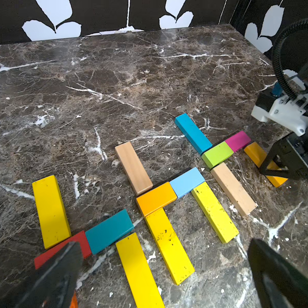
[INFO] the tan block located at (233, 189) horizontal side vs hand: Right.
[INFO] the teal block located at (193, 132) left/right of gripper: Right.
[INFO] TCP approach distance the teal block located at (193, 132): 26.7 cm.
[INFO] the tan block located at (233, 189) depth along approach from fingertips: 18.1 cm.
